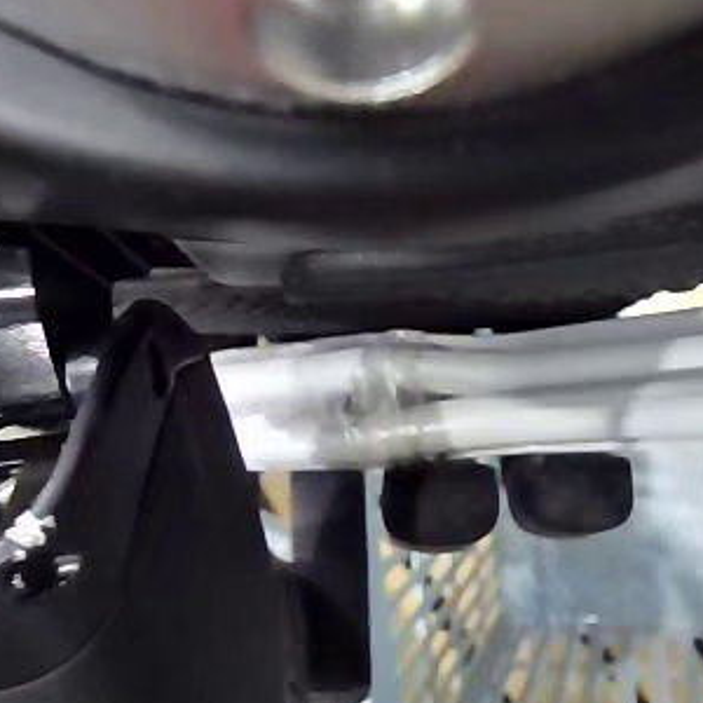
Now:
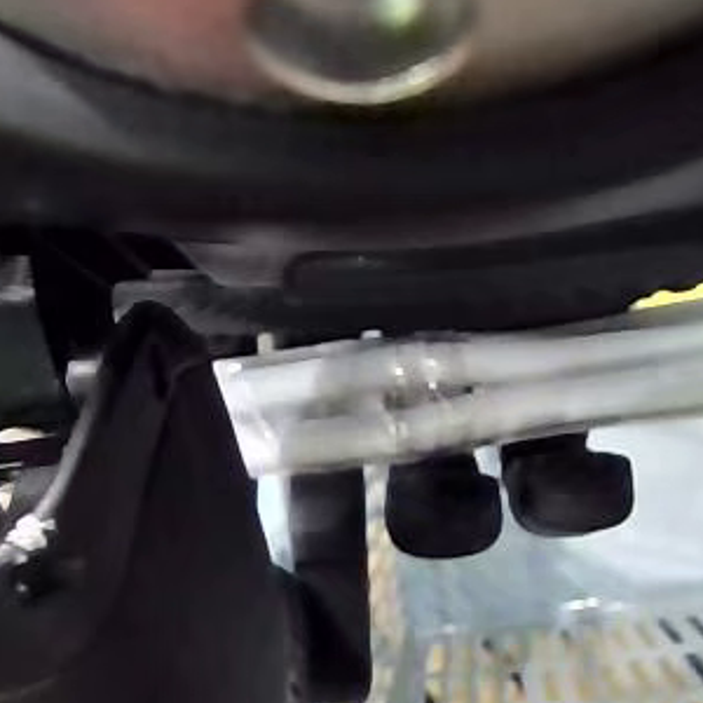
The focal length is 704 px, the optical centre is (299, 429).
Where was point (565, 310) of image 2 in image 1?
on the gripper
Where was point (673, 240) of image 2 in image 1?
on the gripper
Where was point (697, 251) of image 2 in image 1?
on the gripper
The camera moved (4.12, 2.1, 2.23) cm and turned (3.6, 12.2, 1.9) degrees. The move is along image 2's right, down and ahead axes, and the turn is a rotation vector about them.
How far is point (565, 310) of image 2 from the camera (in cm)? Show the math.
Match in image 1: it moves with the camera, so can't triangulate
Depth by eye ≈ 8.2 cm
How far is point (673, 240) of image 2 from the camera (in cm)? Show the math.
Match in image 1: it moves with the camera, so can't triangulate
Depth by eye ≈ 6.3 cm
